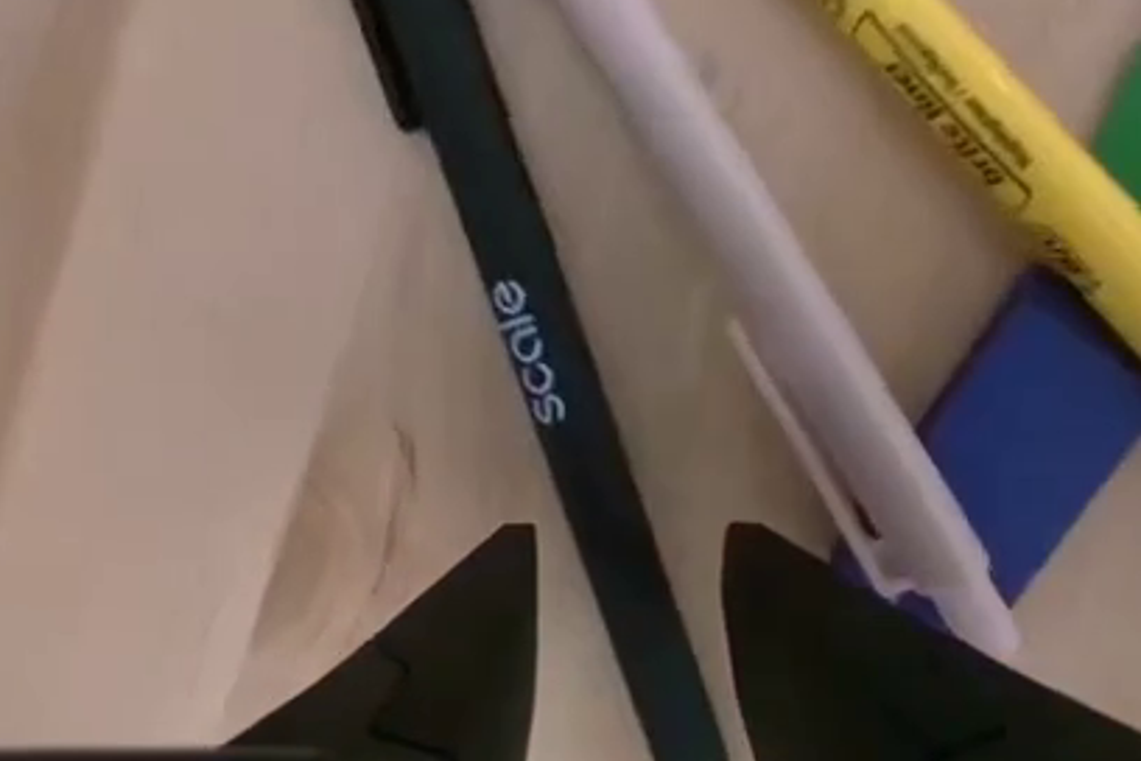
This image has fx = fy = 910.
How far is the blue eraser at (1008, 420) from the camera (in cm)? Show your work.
Real size ~ 2.2 cm
Edges: (953, 378), (1098, 488)
Size in pixels = sqrt((1098 - 953)**2 + (488 - 378)**2) = 182 px
Distance = focal length * real size / size in pixels = 910 * 2.2 / 182 = 11.0 cm
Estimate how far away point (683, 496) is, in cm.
11.7
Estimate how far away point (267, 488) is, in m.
0.122
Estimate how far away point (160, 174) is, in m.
0.115
